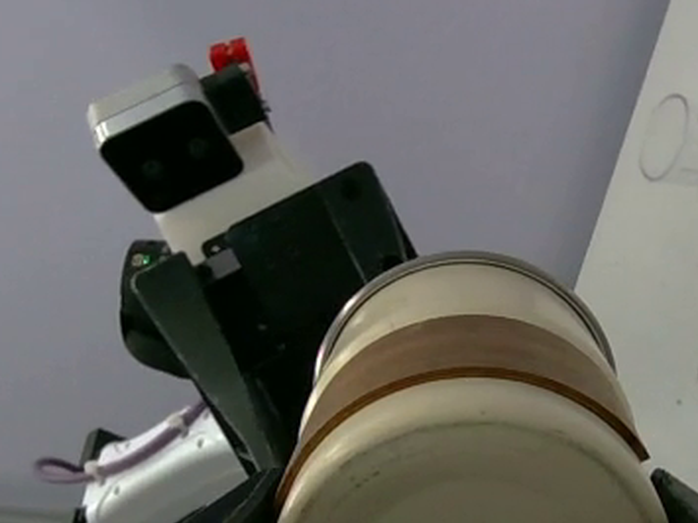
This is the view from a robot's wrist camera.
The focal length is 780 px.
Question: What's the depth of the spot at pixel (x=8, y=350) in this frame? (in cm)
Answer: 84.4 centimetres

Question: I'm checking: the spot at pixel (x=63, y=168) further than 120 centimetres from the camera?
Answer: no

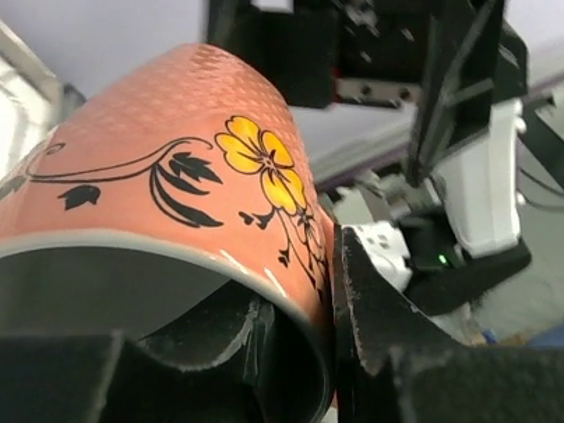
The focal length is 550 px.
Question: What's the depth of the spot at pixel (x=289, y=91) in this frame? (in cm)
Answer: 27.6 centimetres

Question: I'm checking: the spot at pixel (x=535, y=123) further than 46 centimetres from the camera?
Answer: yes

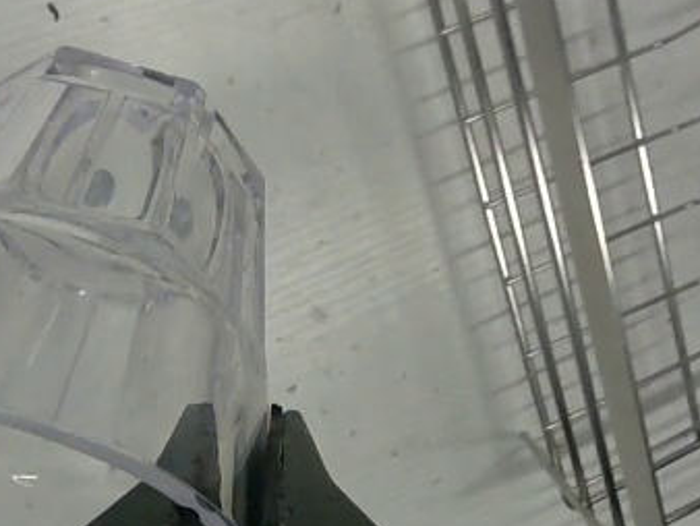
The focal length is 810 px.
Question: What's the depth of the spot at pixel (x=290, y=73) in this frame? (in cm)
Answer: 27.9 centimetres

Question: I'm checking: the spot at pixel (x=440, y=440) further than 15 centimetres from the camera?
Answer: yes

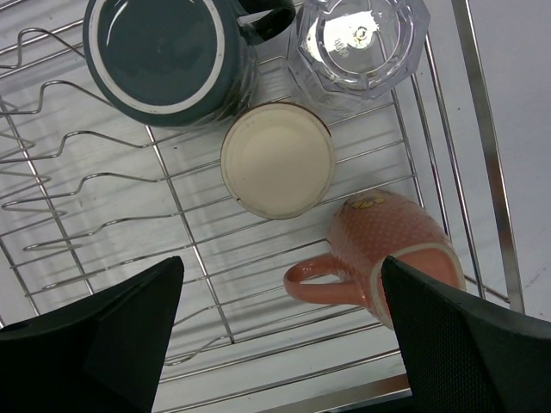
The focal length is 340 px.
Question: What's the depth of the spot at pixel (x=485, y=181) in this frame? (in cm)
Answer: 29.5 centimetres

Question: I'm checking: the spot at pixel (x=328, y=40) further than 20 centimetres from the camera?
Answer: no

